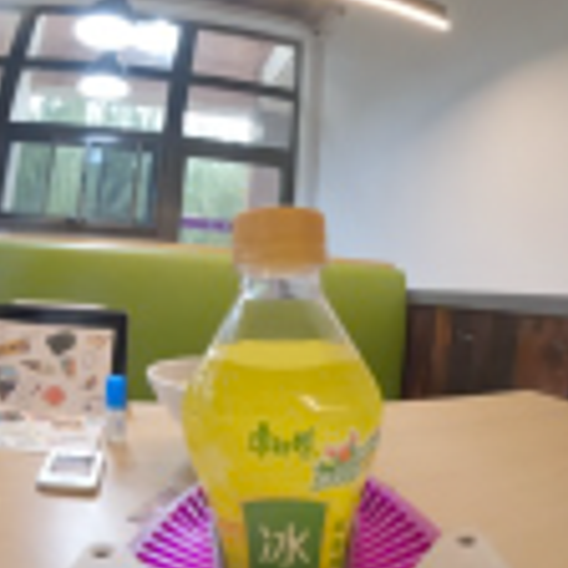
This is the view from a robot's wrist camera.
Report the depth value at the small box at column 73, row 469. Answer in cm. Roughly is fine. Spell it out.
Answer:
Thirty-eight centimetres.
At what distance from the camera does pixel column 367, row 109 appear, in cm? Roughly is fine. Spell it out.
Answer:
Two hundred thirty-seven centimetres.
What distance separates pixel column 78, row 7 from the camera, in cm? Roughly is fine. Spell it out.
Answer:
Two hundred sixty-two centimetres.
How far off is pixel column 12, row 53 from whoever took this picture, in cm? Roughly is fine. Spell it out.
Answer:
Two hundred forty-six centimetres.
Tell me how far into the scene pixel column 428, row 205 sits, measured from the camera. Answer in cm. Roughly is fine. Spell it out.
Answer:
One hundred seventy-nine centimetres.
Going by depth from the camera, is pixel column 291, row 12 the nearer one relative to pixel column 2, row 114?
Answer:
No.
Tell me the distance between pixel column 428, row 205 and the small box at column 73, row 469. Answer in cm. Roughly is fine. Spell it out.
Answer:
One hundred seventy-two centimetres.
How far off is pixel column 367, row 109 from pixel column 154, row 48, in cm? Roughly is fine. Spell it out.
Answer:
One hundred seventy-five centimetres.
